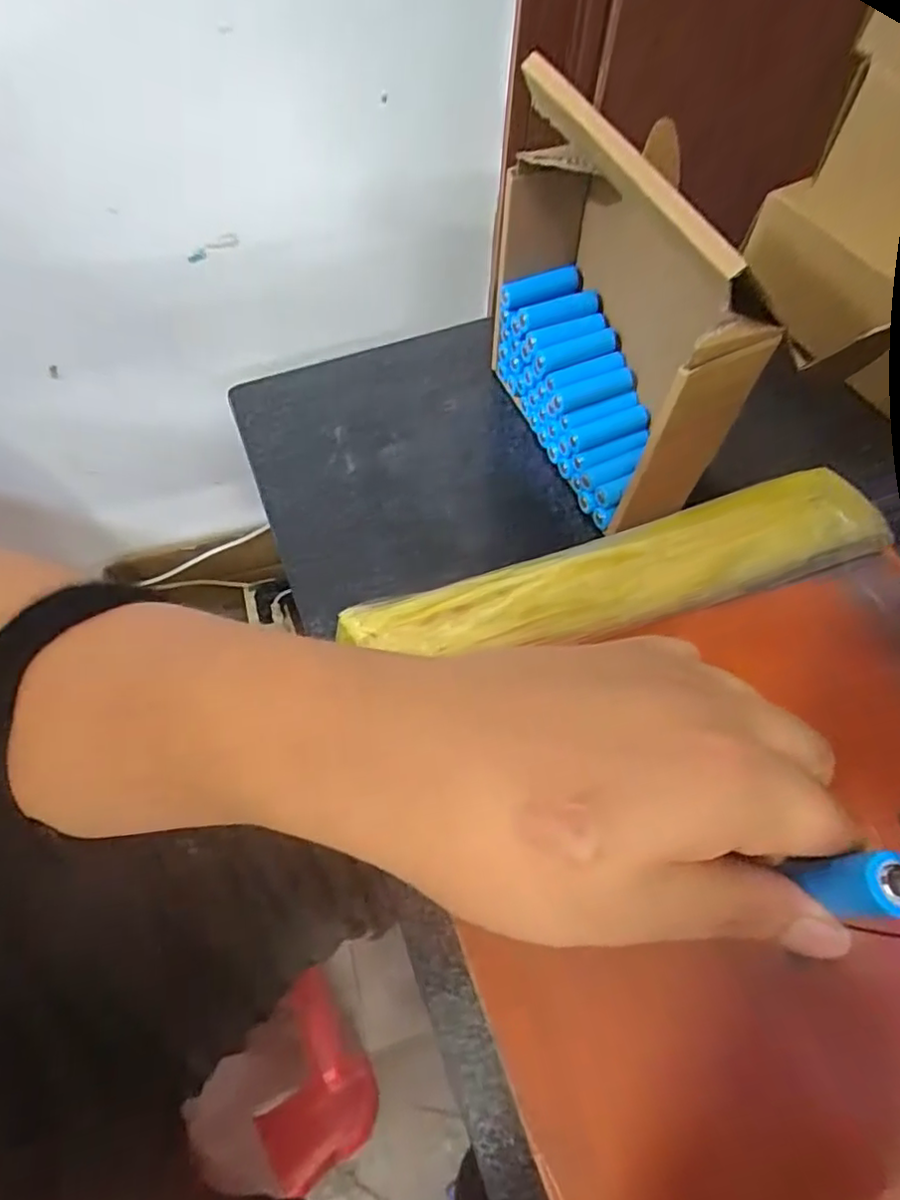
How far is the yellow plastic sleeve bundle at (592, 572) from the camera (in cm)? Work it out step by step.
Edge pixels: (360, 646), (862, 495)
Real size: about 19.6 cm
Size in the image = sqrt((862 - 360)^2 + (646 - 495)^2) = 524 px
Focal length: about 620 px
Depth = focal length * real size / size in the image = 620 * 19.6 / 524 = 23.2 cm
